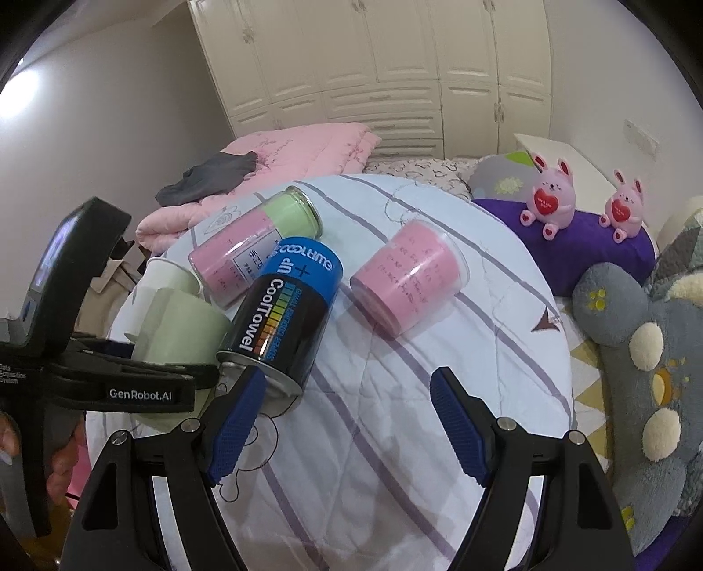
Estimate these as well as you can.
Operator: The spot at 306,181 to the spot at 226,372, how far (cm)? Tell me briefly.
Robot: Roughly 34.5 cm in a straight line.
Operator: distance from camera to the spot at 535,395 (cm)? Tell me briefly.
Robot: Maybe 14.6 cm.
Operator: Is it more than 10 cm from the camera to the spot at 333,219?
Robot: Yes
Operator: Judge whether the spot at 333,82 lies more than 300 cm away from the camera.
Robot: No
